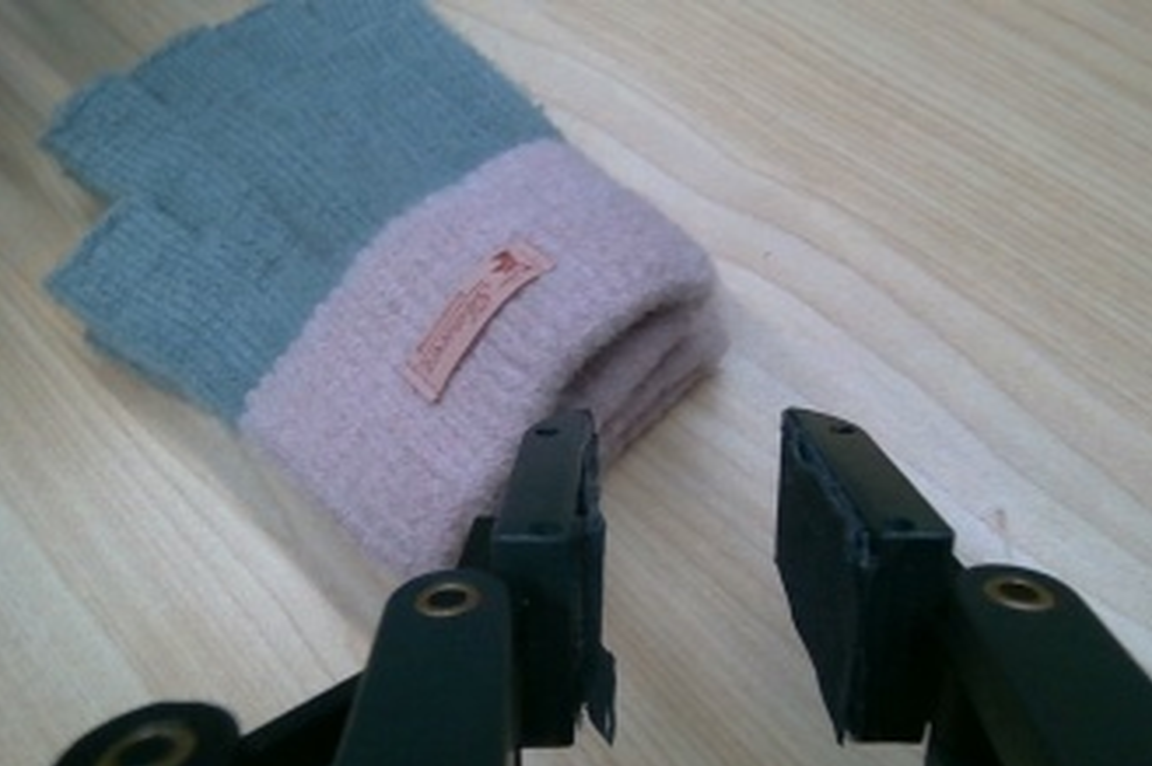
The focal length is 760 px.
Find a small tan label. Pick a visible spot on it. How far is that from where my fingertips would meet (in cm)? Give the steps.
Where the fingertips would meet: pixel (685, 463), depth ≈ 11.2 cm
Small tan label: pixel (477, 320), depth ≈ 12.8 cm
Ahead = object depth − fingertip depth = 12.8 − 11.2 = 1.6 cm
Right of the fingertips ≈ -3.4 cm
Down from the fingertips ≈ -2.3 cm
Total distance = √(ahead² + right² + down²) = √(1.6² + (-3.4)² + (-2.3)²) = 4.4 cm
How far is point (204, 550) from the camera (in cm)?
15.7
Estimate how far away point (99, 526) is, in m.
0.16
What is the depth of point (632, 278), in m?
0.13
